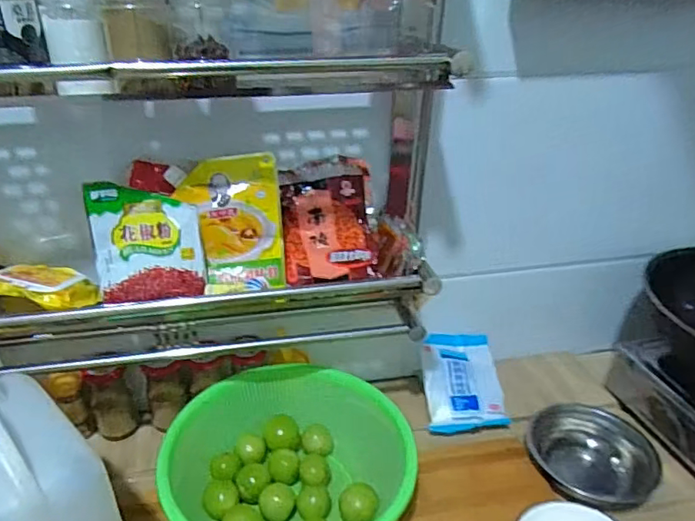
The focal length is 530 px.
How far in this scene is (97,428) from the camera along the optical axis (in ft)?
2.466

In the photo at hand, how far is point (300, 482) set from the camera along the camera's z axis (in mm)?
664

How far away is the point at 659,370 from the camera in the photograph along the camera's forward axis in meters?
0.788

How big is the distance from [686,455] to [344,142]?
622 mm

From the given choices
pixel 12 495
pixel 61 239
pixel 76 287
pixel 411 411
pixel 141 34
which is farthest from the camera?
pixel 411 411

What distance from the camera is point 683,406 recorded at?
0.742 m

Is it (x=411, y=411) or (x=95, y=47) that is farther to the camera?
(x=411, y=411)

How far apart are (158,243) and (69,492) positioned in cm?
27.8

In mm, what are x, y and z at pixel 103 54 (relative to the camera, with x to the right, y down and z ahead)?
(-228, -192, 492)

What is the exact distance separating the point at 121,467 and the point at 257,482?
203mm

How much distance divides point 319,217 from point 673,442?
58.4cm

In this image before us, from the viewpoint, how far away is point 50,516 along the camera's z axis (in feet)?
1.307

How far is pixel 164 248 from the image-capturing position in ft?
1.981

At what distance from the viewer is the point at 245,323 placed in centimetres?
74.1

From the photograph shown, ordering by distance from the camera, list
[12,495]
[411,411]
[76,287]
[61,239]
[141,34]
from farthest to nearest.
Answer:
[411,411], [61,239], [76,287], [141,34], [12,495]

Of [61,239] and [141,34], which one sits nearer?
[141,34]

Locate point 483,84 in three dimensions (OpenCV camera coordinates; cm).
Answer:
(17.5, -22.8, 69.8)

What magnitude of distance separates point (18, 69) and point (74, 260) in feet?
0.883

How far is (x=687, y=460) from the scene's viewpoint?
0.731 metres

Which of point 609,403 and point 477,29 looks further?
point 609,403

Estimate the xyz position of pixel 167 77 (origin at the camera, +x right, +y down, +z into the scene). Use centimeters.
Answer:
(-17.0, -17.2, 49.8)

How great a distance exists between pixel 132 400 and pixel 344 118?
1.617ft

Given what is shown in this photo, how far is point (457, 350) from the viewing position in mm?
855
